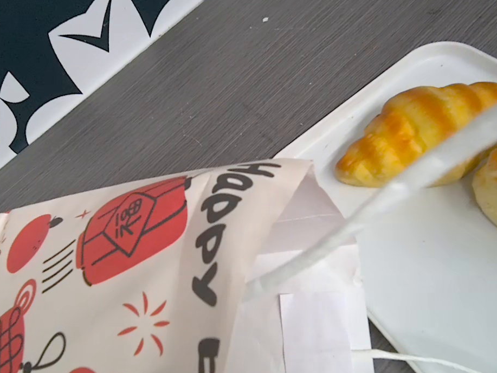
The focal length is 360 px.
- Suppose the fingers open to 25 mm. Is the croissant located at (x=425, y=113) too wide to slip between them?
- Yes.
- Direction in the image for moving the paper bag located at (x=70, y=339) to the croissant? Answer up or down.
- Up.
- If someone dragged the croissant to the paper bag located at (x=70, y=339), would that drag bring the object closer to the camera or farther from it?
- Closer.
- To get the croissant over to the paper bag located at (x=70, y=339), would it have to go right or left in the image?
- Left.
